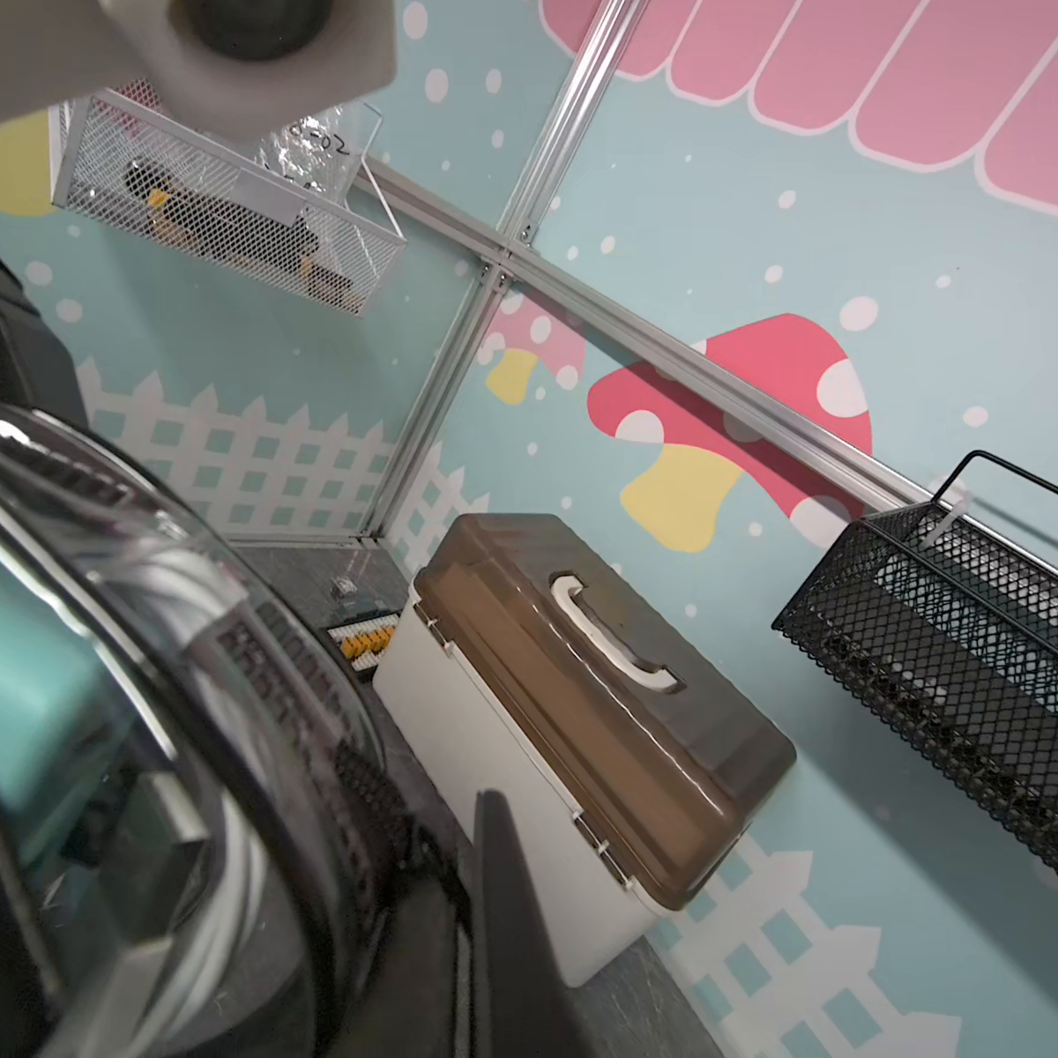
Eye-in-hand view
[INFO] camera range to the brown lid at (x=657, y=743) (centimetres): 42.3
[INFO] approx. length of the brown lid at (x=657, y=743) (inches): 12.4
